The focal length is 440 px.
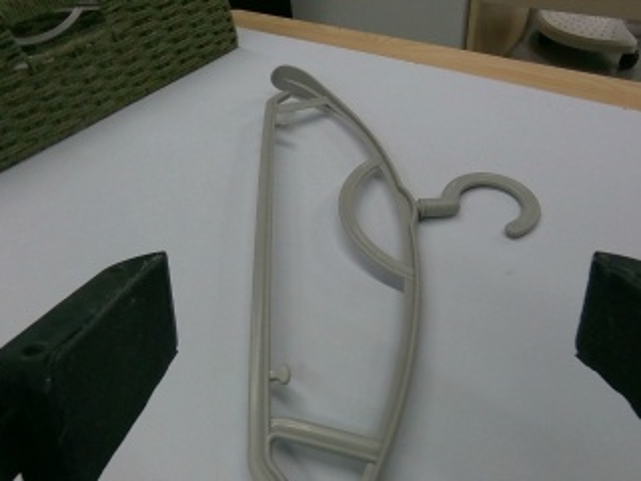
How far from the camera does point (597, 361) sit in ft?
0.280

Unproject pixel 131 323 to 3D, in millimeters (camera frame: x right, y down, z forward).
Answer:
(-33, 15, 77)

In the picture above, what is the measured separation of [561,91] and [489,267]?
0.850 feet

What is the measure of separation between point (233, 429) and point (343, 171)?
0.668 feet

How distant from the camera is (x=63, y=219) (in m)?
0.340

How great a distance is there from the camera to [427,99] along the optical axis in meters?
0.401

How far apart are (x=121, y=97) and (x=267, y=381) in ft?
1.191

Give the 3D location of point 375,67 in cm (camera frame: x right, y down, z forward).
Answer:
(5.9, -18.4, 45.8)

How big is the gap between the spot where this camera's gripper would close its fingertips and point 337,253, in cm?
17.0

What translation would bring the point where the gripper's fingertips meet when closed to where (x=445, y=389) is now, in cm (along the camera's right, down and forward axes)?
(4.8, 6.6, 9.8)

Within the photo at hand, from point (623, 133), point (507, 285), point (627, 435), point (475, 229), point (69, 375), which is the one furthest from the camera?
point (623, 133)

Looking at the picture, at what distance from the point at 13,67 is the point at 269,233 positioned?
27.7 cm

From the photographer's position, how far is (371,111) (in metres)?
0.397

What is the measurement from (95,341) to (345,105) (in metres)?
0.376

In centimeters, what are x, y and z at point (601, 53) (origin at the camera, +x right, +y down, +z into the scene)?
(108.5, -72.3, 162.7)

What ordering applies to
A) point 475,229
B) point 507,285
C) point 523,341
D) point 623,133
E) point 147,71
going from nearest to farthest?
point 523,341, point 507,285, point 475,229, point 623,133, point 147,71

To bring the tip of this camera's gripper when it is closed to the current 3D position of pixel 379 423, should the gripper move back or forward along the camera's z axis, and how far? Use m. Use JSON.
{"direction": "forward", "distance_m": 0.092}

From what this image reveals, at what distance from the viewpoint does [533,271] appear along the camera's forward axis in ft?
0.826

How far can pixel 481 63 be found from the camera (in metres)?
0.468

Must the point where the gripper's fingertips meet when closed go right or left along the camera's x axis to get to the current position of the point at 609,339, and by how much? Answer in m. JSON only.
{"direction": "right", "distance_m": 0.043}

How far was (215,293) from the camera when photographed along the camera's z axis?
0.887 feet

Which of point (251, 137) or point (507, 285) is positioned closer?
point (507, 285)

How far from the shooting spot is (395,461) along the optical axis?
0.625 ft

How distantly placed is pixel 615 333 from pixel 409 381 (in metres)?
0.143

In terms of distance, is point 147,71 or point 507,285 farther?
point 147,71

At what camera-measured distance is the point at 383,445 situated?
0.193m

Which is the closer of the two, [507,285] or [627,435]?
[627,435]
